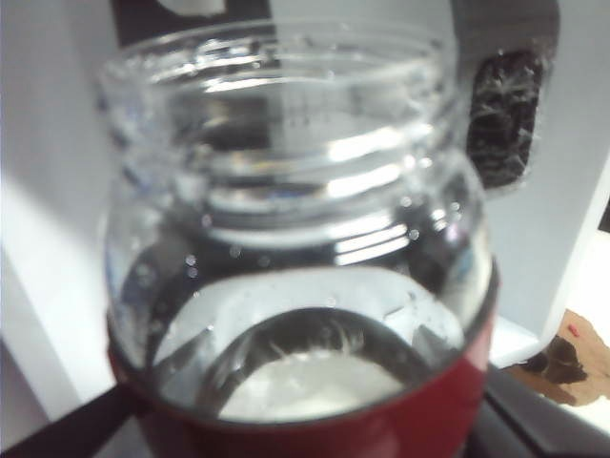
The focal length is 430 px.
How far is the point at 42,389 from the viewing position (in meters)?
0.158

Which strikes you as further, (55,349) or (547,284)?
(547,284)

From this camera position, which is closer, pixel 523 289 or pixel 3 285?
pixel 3 285

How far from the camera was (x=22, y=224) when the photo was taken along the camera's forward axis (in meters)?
0.134

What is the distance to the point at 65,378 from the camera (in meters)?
0.166

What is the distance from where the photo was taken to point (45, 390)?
6.26 inches

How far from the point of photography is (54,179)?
135 mm

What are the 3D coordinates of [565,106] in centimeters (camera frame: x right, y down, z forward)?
(11.5, -5.6, 19.8)

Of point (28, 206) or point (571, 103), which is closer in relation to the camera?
point (28, 206)

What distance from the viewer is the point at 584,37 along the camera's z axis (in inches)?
7.14

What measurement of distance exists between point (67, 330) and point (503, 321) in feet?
0.769

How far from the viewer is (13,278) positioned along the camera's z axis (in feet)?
0.453

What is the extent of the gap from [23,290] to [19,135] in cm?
5.3

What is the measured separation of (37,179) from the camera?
13.1 centimetres

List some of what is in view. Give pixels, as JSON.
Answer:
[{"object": "bottle", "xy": [295, 239]}]

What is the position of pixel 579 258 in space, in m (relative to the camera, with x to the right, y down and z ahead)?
(0.137, 0.014, 0.224)

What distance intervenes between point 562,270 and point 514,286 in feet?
0.099

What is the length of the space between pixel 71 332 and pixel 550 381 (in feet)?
0.868
